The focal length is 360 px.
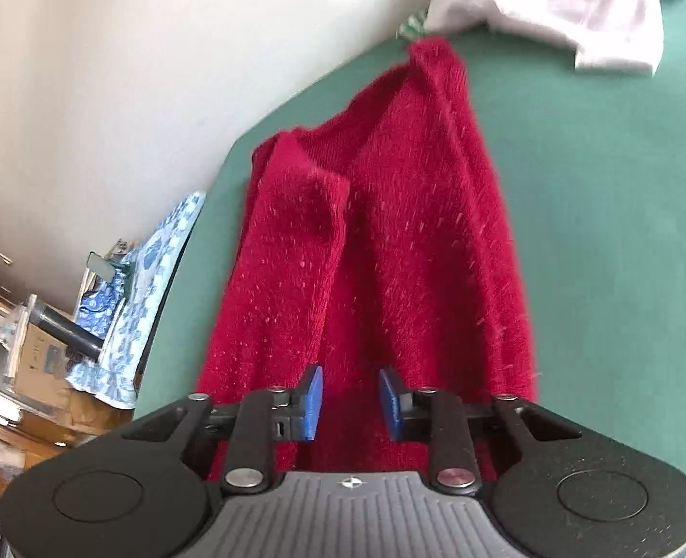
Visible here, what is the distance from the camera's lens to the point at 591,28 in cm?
18.2

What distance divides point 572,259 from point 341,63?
492 mm

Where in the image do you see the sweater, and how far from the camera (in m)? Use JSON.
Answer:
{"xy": [389, 240], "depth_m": 0.224}

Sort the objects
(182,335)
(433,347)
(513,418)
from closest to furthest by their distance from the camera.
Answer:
(513,418)
(433,347)
(182,335)

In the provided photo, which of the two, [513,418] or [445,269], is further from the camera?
[445,269]

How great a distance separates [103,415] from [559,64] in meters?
1.467

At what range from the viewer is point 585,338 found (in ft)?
0.447

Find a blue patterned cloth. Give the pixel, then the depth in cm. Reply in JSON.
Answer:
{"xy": [143, 279], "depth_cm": 67.8}

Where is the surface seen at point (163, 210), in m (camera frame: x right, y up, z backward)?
(-0.466, 0.179, -0.838)

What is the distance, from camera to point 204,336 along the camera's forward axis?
0.359m

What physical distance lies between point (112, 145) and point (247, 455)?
85.1 centimetres

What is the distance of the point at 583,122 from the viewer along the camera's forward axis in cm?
18.6

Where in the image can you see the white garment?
(568, 13)

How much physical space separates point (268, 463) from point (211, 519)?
0.017 m

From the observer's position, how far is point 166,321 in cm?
45.4

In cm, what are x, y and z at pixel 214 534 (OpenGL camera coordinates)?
(-2.0, -3.8, -4.1)

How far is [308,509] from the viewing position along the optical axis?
0.160ft

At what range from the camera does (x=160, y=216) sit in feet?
2.810

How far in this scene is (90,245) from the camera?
3.170 feet

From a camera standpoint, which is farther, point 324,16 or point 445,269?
point 324,16
